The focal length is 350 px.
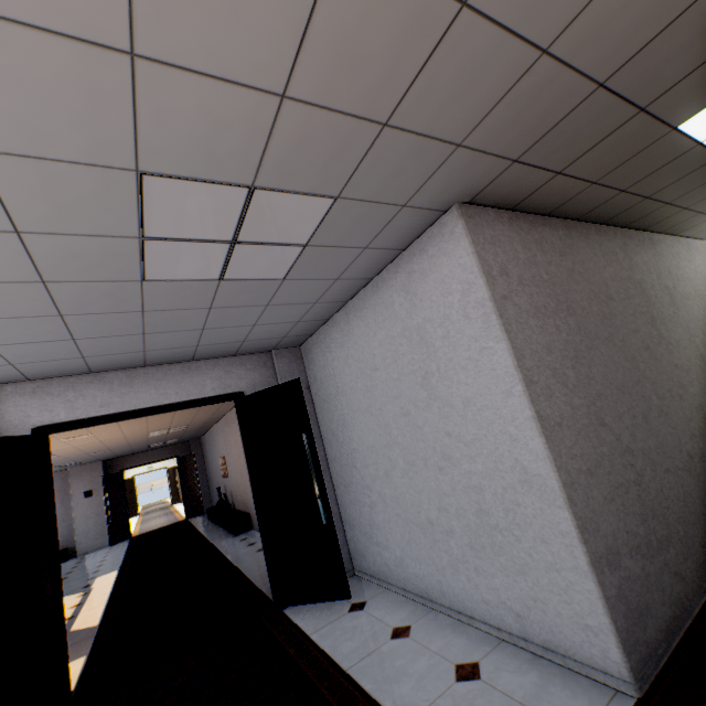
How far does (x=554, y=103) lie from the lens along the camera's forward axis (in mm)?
1786

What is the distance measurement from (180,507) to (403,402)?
21.2 m

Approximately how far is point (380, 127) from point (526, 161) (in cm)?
112

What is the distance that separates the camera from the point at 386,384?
3.38 metres

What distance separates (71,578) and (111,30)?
39.2 ft

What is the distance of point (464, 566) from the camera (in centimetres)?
279

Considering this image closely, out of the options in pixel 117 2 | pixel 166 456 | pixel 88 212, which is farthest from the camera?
pixel 166 456

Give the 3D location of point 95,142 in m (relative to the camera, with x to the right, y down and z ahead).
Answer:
(-0.99, -0.81, 1.35)

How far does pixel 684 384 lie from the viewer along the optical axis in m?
3.33

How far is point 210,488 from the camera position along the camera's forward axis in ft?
46.9

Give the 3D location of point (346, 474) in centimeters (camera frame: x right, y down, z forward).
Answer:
(-7, 148, 428)

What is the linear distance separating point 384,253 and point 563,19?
169 centimetres

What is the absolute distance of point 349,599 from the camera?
148 inches

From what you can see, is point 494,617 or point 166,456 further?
point 166,456

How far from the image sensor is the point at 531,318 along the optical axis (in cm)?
244

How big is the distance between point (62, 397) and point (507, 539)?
14.1ft

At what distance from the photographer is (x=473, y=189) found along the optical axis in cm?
234

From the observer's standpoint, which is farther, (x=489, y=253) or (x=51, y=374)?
(x=51, y=374)

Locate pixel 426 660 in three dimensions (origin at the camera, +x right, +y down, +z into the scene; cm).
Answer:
(53, 221, 254)

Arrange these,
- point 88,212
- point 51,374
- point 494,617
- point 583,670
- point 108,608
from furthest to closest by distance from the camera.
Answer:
point 108,608 → point 51,374 → point 494,617 → point 583,670 → point 88,212

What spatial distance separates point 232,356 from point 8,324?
2309 millimetres

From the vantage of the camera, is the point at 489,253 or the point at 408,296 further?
the point at 408,296

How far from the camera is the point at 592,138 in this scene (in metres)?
2.15
